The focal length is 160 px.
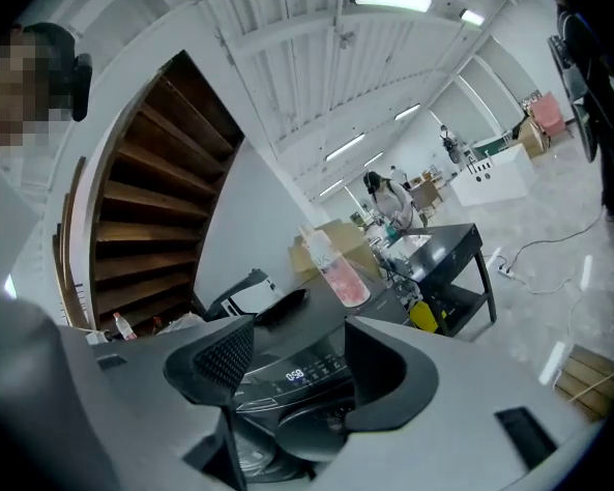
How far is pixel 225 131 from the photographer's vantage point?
131.6 cm

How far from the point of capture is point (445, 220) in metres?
2.649

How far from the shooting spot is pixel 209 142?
1167 mm

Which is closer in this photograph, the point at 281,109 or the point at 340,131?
the point at 281,109

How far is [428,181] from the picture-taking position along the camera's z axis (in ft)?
10.592

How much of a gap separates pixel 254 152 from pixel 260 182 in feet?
1.315

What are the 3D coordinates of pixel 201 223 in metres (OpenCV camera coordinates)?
(-1.208, -0.248, 1.570)

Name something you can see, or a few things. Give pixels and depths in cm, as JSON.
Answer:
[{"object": "lit display", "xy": [294, 374], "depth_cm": 29.2}]

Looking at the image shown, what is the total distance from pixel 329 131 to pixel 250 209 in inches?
90.61

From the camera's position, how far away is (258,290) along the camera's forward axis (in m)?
1.267

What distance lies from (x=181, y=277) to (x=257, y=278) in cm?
98.3

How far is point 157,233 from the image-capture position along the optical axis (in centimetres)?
99.2

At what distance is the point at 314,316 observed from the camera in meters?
0.364

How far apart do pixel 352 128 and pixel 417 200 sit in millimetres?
2342

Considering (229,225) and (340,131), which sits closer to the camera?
(229,225)

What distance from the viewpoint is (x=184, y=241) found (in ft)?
4.422

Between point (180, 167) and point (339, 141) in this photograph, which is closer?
point (180, 167)

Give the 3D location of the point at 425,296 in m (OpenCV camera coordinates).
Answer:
(0.585, 0.257, 0.661)
